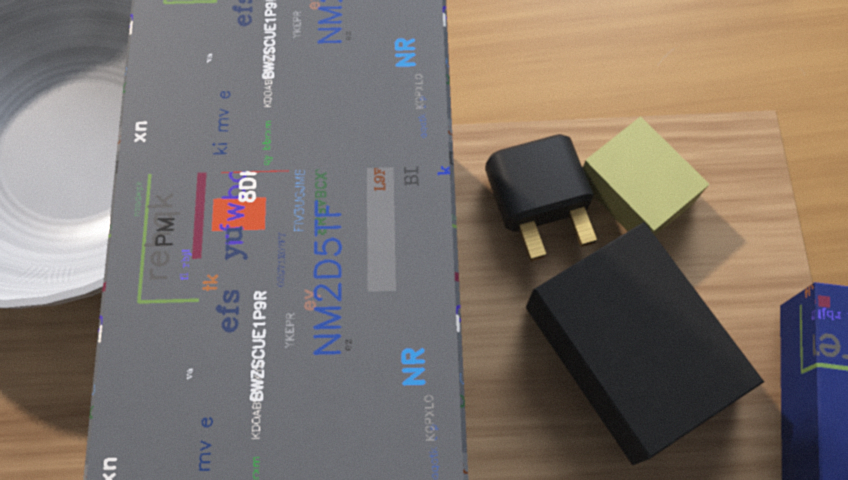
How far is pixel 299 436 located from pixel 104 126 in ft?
0.930

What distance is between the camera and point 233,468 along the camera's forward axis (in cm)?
13.0

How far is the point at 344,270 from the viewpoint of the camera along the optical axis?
0.463 ft

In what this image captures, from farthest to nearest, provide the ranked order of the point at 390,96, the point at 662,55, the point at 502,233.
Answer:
the point at 662,55
the point at 502,233
the point at 390,96

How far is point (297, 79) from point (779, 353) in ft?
0.869

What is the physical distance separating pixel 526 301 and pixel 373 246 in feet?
0.712

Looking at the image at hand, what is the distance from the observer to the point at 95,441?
13.2 centimetres

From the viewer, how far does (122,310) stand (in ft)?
0.455

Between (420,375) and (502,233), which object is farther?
(502,233)

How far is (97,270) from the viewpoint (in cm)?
34.0

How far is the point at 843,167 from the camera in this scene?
0.374 m

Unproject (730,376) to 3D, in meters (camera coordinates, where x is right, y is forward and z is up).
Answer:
(0.113, 0.313, -0.050)

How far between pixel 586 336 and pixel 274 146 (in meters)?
0.198

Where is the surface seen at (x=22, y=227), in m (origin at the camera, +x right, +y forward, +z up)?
(-0.169, 0.358, 0.005)

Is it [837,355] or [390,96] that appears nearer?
[390,96]

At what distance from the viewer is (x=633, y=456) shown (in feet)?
1.052

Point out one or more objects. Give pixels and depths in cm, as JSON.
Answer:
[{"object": "block", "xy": [642, 178], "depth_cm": 34.9}, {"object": "box", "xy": [641, 343], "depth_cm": 31.7}]

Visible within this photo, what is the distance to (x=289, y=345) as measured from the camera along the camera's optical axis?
5.39 inches
